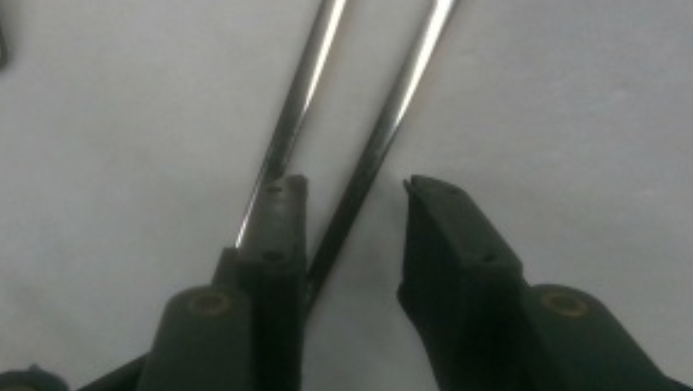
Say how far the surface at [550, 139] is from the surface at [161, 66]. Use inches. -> 3.4 inches
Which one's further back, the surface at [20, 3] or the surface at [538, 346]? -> the surface at [20, 3]
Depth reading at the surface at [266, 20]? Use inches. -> 4.4 inches
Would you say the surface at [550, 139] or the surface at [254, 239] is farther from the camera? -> the surface at [550, 139]
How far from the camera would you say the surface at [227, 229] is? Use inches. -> 4.6 inches
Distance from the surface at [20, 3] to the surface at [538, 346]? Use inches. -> 4.7 inches
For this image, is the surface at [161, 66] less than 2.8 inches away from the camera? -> no
